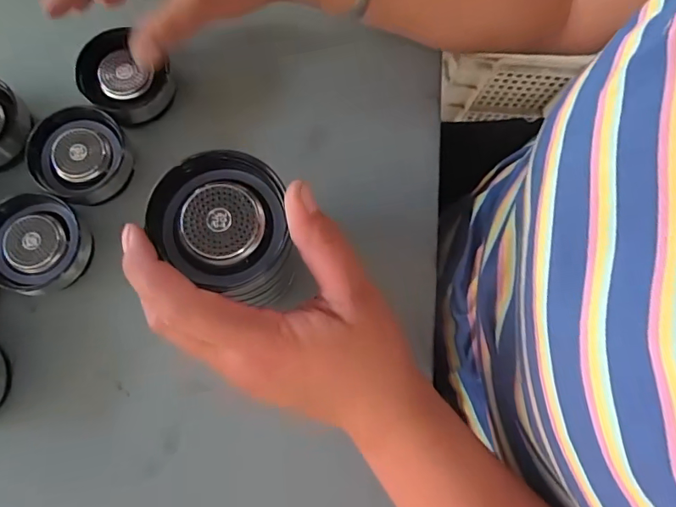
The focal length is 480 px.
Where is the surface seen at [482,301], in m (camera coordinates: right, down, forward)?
(0.093, 0.031, 0.315)

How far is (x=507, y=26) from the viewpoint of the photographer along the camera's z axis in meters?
0.36

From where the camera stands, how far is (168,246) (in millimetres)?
229

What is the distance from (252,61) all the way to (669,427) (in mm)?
342

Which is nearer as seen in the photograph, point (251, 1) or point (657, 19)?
point (657, 19)

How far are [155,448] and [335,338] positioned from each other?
18.3cm

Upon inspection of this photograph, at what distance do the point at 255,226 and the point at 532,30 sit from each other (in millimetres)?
272

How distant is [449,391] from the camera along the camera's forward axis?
354mm

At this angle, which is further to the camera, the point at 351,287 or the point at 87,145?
the point at 87,145

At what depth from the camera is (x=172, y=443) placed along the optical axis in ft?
1.02

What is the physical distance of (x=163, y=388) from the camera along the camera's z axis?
12.47 inches

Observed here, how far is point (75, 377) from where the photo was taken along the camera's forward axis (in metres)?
0.32

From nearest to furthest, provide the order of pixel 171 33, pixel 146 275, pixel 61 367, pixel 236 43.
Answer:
pixel 146 275
pixel 171 33
pixel 61 367
pixel 236 43

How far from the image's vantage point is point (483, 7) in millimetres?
346

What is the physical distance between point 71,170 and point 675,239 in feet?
1.14

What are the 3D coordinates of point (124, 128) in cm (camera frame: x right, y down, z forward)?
(-16.4, -9.6, 35.3)

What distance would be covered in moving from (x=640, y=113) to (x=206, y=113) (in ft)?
0.94

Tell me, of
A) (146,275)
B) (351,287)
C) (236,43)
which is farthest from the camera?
(236,43)

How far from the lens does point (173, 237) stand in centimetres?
23.0

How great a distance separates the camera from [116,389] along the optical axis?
320mm

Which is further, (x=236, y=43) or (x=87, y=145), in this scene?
(x=236, y=43)

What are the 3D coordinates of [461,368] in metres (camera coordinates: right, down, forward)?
(0.088, 0.083, 0.349)
